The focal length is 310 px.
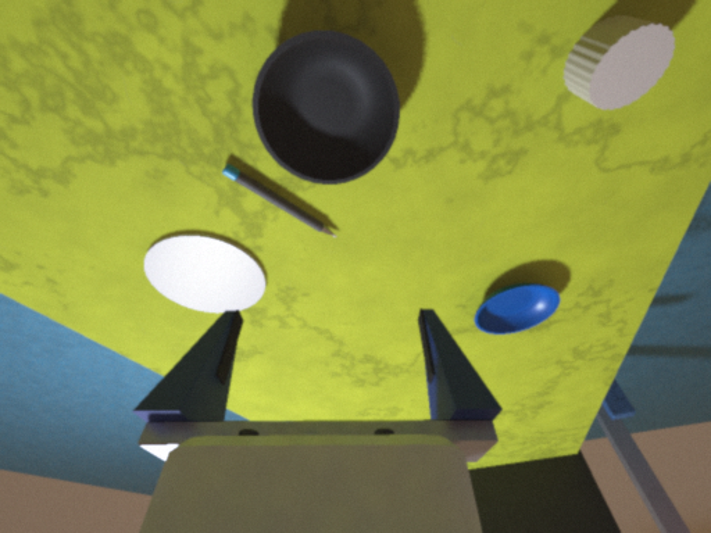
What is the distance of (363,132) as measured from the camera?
196 millimetres

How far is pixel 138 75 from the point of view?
0.173 metres

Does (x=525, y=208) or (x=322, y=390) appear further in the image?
(x=322, y=390)

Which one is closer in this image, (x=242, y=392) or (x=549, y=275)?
(x=549, y=275)

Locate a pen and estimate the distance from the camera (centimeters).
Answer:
(275, 199), 22.6 centimeters

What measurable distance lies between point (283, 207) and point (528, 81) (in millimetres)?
175

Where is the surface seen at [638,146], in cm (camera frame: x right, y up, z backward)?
(19.9, 8.4, -22.0)

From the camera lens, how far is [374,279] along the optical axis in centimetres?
30.5

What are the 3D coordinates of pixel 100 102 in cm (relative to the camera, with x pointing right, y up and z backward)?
(-14.8, 9.5, -18.2)

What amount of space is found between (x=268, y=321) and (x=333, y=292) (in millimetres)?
87

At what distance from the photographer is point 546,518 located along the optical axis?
0.807 m

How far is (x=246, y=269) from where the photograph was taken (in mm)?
280

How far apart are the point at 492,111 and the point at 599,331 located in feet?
1.150

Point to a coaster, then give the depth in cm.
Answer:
(204,272), 28.0 cm

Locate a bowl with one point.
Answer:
(325,107)

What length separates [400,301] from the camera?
1.091 ft

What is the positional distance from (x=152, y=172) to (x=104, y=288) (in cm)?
14.9

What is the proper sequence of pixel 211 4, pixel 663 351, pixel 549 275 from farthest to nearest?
pixel 663 351 > pixel 549 275 > pixel 211 4

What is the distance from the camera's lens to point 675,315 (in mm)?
1730

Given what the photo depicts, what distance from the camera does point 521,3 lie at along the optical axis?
0.525ft

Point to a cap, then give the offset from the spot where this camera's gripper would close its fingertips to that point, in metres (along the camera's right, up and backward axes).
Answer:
(618, 61), offset (0.143, 0.122, -0.035)
